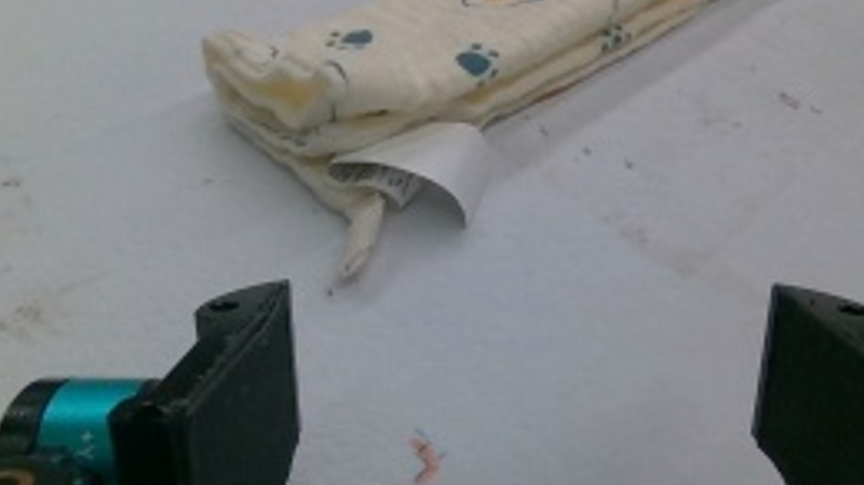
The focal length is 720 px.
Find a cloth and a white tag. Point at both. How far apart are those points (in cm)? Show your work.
Cloth: pixel (490, 38), depth ≈ 22.6 cm
White tag: pixel (440, 154), depth ≈ 20.3 cm
Difference in the image plane ≈ 4.4 cm
Depth difference = 22.6 − 20.3 = 2.3 cm
Total distance = √(difference in the image plane² + depth difference²) = √(4.4² + 2.3²) = 5.0 cm
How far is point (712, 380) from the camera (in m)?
0.179
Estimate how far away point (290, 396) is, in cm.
10.0
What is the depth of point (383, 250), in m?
0.202
